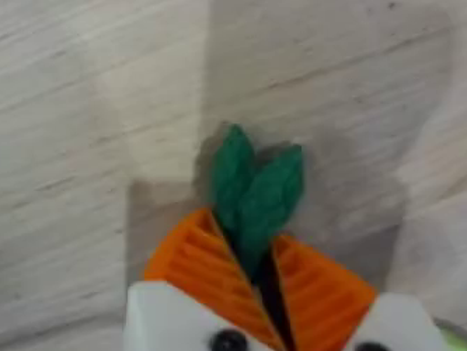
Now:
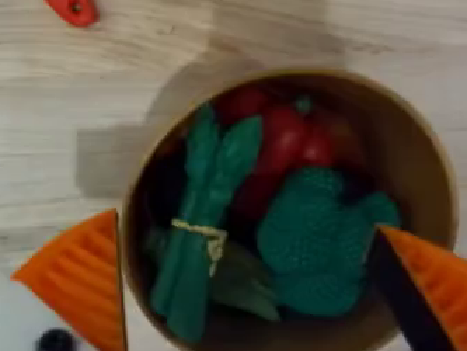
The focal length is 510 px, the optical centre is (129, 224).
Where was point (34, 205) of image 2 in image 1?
out of view
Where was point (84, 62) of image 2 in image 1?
out of view
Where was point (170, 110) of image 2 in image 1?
out of view
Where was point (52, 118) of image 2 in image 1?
out of view
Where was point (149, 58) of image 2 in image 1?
out of view
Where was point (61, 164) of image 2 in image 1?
out of view
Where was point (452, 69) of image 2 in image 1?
out of view
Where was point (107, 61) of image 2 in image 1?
out of view
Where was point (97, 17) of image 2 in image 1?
out of view
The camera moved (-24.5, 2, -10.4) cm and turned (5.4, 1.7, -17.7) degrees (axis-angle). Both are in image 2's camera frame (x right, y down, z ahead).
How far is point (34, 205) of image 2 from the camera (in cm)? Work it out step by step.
Match in image 1: out of view, so can't triangulate
Depth by eye ≈ 32.0 cm
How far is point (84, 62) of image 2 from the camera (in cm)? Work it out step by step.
Match in image 1: out of view, so can't triangulate
Depth by eye ≈ 29.3 cm
